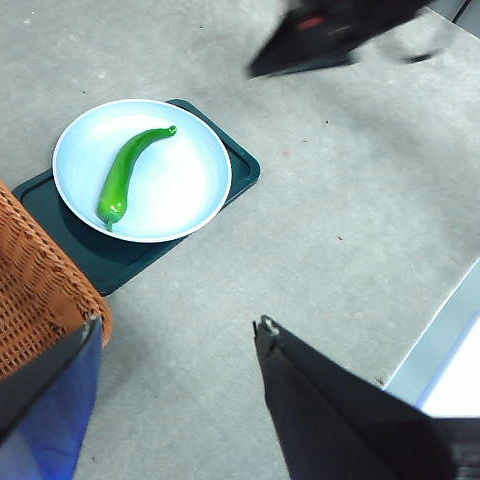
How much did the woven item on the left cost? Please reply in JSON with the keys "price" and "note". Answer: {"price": null, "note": "The photo doesn't show what the woven item cost, so I can't tell."}
Tell me if the tool tip is pointed at the pale blue plate at pixel (x=183, y=190) with no more than 3 cm of miss. Answer: No
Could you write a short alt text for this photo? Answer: A green pepper on a pale plate, beside a brown woven basket on a grey surface.
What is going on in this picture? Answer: A gripper's dark fingers reach in from the bottom edge over a grey surface, where a long green pepper lies on a pale blue plate resting on a dark tray, next to a brown woven basket.
what's the forward distance to the pale blue plate at pixel (x=183, y=190) from the fingertips along the gripper's pointing direction
I need it in centimeters. Answer: Approximately 41.0 cm.
How far is the dark tray at pixel (x=82, y=246) from the end of the gripper fingers? I need it in centimeters. Answer: 36.7 cm from the fingertips.
